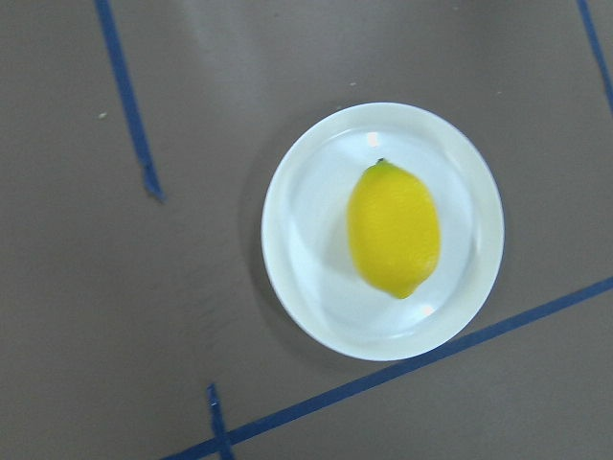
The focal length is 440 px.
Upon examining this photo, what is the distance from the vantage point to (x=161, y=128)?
0.314 metres

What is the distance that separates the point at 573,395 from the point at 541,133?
0.221m

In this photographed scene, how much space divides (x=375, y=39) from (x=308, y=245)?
172 millimetres

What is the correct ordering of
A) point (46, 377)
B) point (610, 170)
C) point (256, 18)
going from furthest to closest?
point (610, 170) > point (256, 18) > point (46, 377)

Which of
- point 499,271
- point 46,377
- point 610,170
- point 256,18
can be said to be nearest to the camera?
point 46,377

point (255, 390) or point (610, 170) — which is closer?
point (255, 390)

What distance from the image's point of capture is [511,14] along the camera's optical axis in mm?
379

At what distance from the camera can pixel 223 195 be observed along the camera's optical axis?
0.319 m

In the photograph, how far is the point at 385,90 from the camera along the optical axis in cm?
34.9

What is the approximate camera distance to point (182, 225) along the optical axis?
0.312 metres

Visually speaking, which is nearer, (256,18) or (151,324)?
(151,324)

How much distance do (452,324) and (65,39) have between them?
350 mm

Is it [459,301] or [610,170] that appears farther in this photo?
[610,170]

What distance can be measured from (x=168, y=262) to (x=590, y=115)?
377 millimetres

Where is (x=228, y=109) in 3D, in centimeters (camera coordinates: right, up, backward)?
(-5.7, 8.9, -32.4)

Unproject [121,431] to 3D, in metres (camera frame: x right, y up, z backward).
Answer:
(-0.124, -0.134, -0.297)

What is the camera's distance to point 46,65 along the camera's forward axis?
30.4 centimetres

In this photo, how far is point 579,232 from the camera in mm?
381

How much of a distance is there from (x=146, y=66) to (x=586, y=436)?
0.456 m

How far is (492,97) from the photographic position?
368 mm

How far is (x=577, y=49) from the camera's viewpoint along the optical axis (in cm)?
39.3

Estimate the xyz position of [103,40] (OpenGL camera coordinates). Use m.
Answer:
(-0.143, 0.135, -0.313)

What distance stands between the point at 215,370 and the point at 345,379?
0.096m
